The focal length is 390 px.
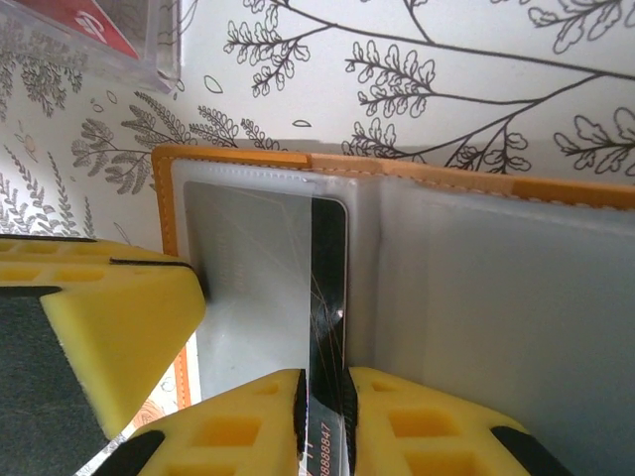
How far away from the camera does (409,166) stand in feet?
0.253

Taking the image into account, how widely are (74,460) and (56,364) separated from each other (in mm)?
23

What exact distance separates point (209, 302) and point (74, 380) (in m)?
0.044

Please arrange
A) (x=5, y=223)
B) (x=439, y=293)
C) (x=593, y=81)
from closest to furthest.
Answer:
(x=593, y=81) < (x=439, y=293) < (x=5, y=223)

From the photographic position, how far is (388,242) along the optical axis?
0.085m

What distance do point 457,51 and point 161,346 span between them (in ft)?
0.301

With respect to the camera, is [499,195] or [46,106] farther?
[46,106]

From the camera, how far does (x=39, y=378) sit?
7.6 centimetres

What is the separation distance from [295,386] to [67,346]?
46 mm

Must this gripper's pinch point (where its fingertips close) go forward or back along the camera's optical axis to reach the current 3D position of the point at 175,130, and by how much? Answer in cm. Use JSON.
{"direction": "forward", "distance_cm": 2.0}

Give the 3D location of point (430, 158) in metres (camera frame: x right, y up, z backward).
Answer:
(0.021, 0.015, -0.075)

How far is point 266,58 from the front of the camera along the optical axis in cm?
8.9

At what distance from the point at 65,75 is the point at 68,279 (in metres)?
0.087

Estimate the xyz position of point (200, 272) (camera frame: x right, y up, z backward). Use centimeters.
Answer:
(-3.6, -1.0, -11.6)

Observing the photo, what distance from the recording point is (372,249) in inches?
3.42

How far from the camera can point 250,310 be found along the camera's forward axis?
0.370 feet

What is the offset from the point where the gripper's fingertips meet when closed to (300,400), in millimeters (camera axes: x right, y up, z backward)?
(-5, 3, 15)

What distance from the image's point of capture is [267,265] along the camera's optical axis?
0.104 meters

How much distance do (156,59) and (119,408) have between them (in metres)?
0.086

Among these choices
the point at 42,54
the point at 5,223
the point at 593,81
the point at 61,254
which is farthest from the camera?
the point at 5,223

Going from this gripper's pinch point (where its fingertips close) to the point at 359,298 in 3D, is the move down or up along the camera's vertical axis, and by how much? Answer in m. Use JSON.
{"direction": "up", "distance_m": 0.021}

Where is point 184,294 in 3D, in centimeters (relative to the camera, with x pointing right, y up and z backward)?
(-3.7, -1.5, -10.4)

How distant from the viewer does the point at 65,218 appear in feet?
0.555

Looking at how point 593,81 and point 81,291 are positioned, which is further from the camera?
point 81,291

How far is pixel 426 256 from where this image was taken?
0.079 metres

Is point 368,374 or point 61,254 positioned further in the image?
point 61,254

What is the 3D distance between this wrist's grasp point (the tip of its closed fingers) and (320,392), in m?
0.010
